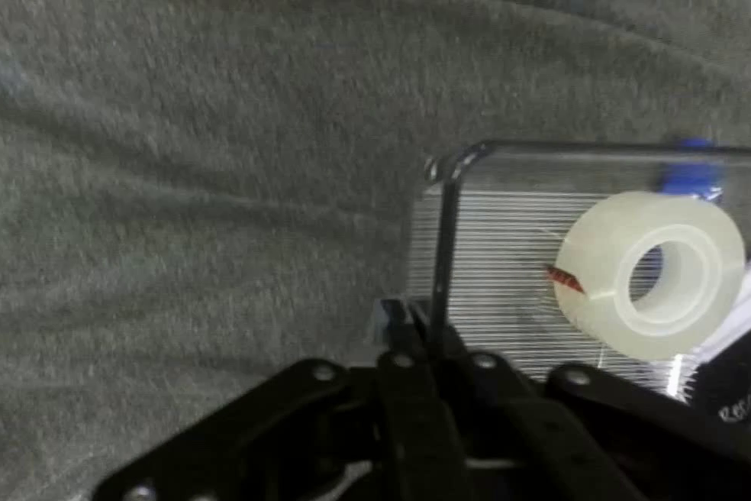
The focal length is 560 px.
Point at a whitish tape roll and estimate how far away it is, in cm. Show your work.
Position in the image: (652, 327)
Edge pixels: (560, 248), (734, 298)
Span in the image = sqrt((734 - 560)**2 + (298 - 248)**2) = 181 px
Physical span ~ 6.3 cm
Depth = focal length * physical span / span in the image = 560 * 6.3 / 181 = 19.5 cm
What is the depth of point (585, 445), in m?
0.092
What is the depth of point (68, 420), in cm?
23.9
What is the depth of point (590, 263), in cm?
19.7
